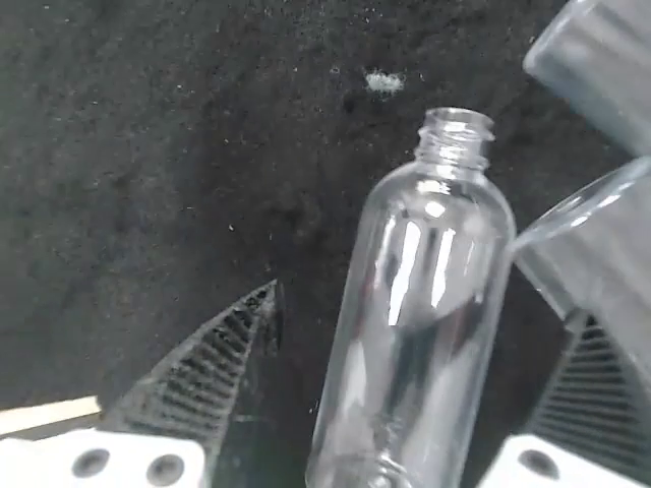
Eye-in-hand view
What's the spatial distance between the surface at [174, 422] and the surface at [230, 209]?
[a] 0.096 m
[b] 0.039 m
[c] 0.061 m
a

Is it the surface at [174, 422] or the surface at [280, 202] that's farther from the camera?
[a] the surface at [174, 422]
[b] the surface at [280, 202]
b

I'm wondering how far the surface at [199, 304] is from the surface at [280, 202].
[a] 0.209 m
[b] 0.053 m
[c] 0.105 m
b

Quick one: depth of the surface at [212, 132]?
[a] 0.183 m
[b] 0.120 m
a

